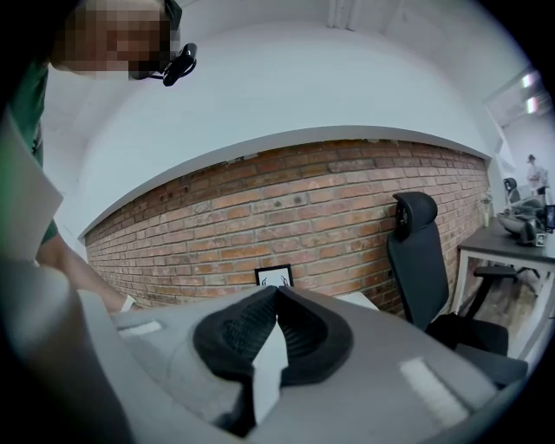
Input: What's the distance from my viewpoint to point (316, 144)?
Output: The distance between the lens and point (316, 144) is 21.3 in.
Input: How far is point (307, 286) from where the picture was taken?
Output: Relative to the camera, point (307, 286) sits at a depth of 20.5 in.
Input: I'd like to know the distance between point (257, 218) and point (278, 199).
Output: Measured point to point, point (257, 218) and point (278, 199) are 4.9 in apart.
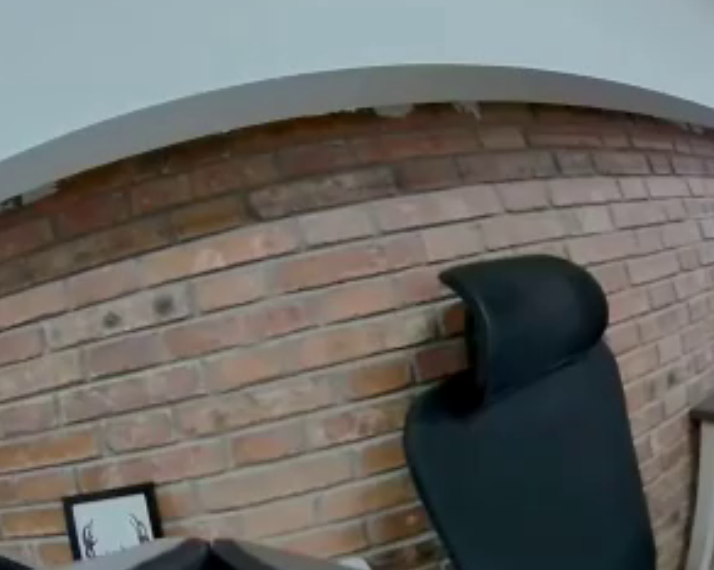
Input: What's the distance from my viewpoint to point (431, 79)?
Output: The distance between the lens and point (431, 79) is 22.4 in.
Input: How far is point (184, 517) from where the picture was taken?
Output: Relative to the camera, point (184, 517) sits at a depth of 17.0 in.
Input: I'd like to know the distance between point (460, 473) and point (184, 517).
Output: Measured point to point, point (460, 473) and point (184, 517) are 15.3 in apart.
